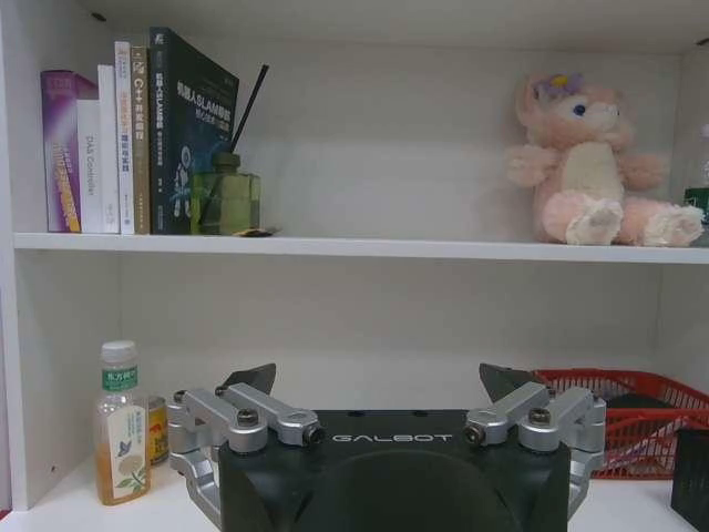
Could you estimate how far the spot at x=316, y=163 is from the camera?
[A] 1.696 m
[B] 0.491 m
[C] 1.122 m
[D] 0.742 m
[D]
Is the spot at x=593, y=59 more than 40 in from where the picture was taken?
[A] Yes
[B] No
[B]
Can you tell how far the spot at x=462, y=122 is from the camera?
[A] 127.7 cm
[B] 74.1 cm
[B]
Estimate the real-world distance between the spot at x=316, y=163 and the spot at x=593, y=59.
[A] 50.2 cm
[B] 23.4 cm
[A]
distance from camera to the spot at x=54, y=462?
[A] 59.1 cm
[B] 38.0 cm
[A]
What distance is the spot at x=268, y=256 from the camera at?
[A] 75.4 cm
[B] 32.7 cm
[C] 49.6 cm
[A]
